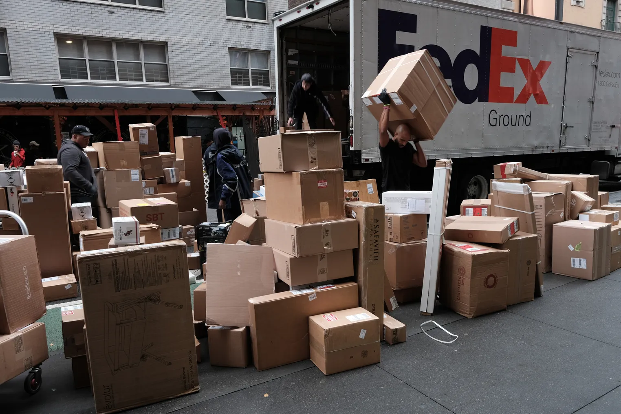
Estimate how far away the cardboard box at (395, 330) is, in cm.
350.0
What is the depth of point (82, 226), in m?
5.469
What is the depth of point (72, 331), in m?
2.881
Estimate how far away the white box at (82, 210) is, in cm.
551.2
